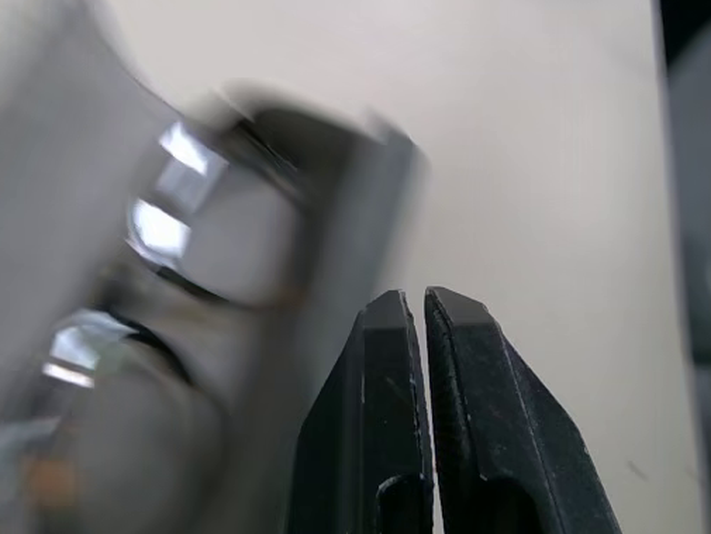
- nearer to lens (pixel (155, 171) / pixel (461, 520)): pixel (461, 520)
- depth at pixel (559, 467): 6.1 cm
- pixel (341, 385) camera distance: 7.1 cm
